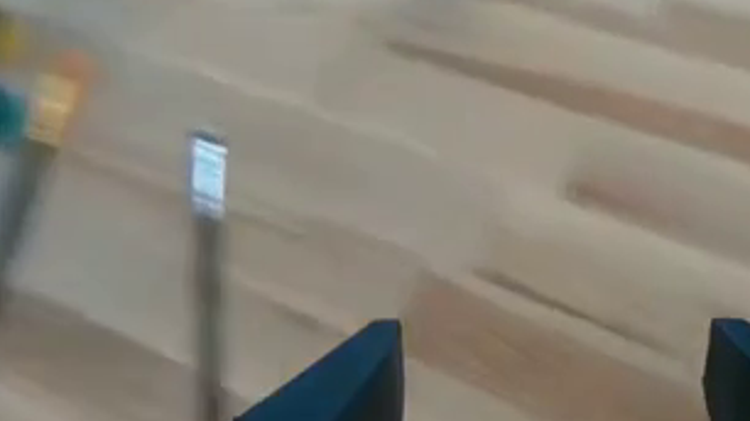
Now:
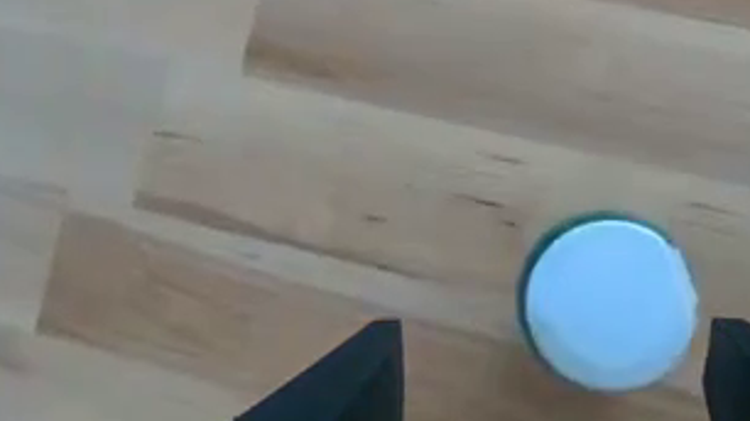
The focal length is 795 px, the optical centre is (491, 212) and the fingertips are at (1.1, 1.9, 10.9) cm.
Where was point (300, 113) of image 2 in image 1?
[599, 231]
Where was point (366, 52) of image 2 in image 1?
[652, 199]
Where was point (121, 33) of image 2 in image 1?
[480, 162]
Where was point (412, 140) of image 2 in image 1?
[679, 261]
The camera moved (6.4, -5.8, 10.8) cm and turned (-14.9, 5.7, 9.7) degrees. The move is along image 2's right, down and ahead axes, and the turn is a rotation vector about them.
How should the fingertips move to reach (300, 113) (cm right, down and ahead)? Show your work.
Same point in image 1: (599, 231)
Lens distortion: small
With the camera's turn undone = (599, 231) rotated by (14.9, -5.7, -9.7) degrees = (505, 10)
Shift in x = 505 - 300 = 205 px
Pixels from centre = 505 - 491 = 14 px
Depth = (focal length * move right - pixels from centre * move ahead) / shift = (795 * 6.4 - 14 * 10.8) / 205 = (5088 - 151.2) / 205 = 4936.8 / 205 = 24.1 cm
Right of the camera = (x - centre x) * depth / focal length = (300 - 491) * 24.1 / 795 = -5.8 cm
Down from the camera = (y - centre y) * depth / focal length = (113 - 212) * 24.1 / 795 = -3.0 cm
Offset = (right, down, depth) - fingertips = (-5.8, -3.0, 24.1) - (1.1, 1.9, 10.9) = (-6.9, -4.9, 13.2) cm
Between the fingers? no
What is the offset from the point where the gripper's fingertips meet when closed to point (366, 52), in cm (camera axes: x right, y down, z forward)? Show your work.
Same point in image 1: (652, 199)
Lens distortion: small
With the camera's turn undone = (652, 199) rotated by (14.9, -5.7, -9.7) degrees = (554, -32)
Shift in x = 554 - 366 = 188 px
Pixels from centre = 554 - 491 = 63 px
Depth = (focal length * move right - pixels from centre * move ahead) / shift = (795 * 6.4 - 63 * 10.8) / 188 = (5088 - 680.4) / 188 = 4407.6 / 188 = 23.4 cm
Right of the camera = (x - centre x) * depth / focal length = (366 - 491) * 23.4 / 795 = -3.7 cm
Down from the camera = (y - centre y) * depth / focal length = (52 - 212) * 23.4 / 795 = -4.7 cm
Offset = (right, down, depth) - fingertips = (-3.7, -4.7, 23.4) - (1.1, 1.9, 10.9) = (-4.8, -6.6, 12.5) cm
Between the fingers? no
